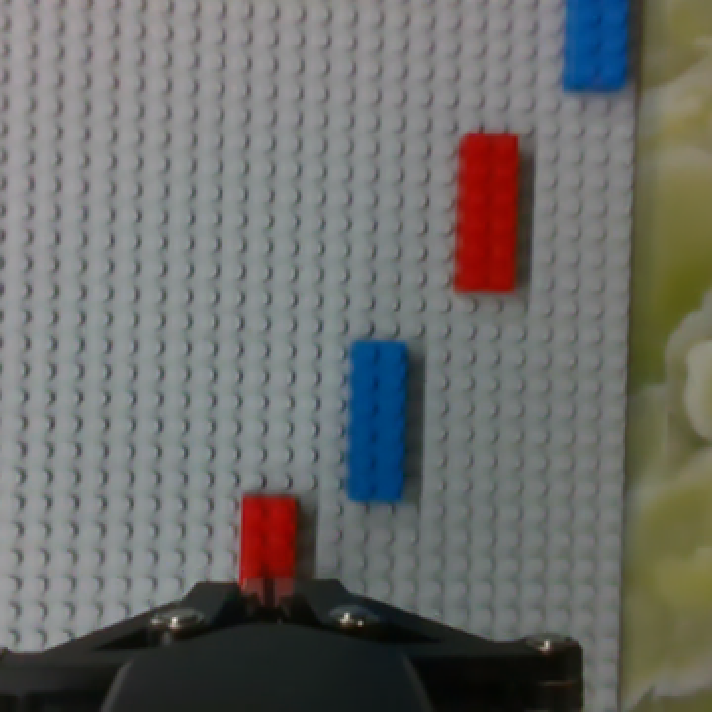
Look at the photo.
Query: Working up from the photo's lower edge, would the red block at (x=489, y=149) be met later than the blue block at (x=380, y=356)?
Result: yes
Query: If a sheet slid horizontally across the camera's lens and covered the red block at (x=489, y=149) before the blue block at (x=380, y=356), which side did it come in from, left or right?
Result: right
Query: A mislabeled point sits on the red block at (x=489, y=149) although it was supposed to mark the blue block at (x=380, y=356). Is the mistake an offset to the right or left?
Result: right
